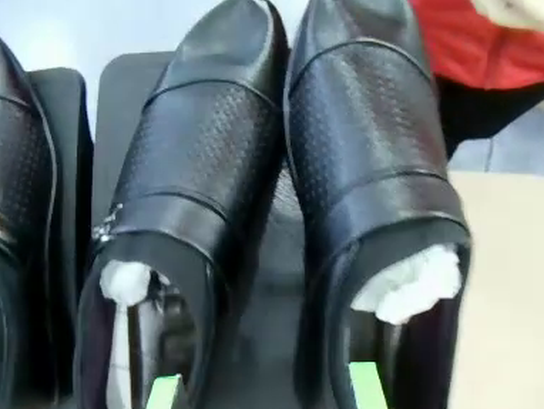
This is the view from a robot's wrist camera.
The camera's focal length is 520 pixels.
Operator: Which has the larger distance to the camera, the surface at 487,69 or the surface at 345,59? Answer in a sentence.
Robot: Of the surface at 487,69 and the surface at 345,59, the one sitting further away is the surface at 487,69.
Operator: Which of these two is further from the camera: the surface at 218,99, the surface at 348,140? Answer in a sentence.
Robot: Comparing the surface at 218,99 with the surface at 348,140, the object at greater depth is the surface at 218,99.
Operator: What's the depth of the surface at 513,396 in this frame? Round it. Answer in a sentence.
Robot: Judging by eye, the surface at 513,396 is 0.35 meters from the camera.
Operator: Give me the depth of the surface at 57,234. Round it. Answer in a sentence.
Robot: The estimated depth of the surface at 57,234 from the camera is 0.31 meters.
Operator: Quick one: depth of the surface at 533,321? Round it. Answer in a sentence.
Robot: The distance between the lens and the surface at 533,321 is 0.37 meters.
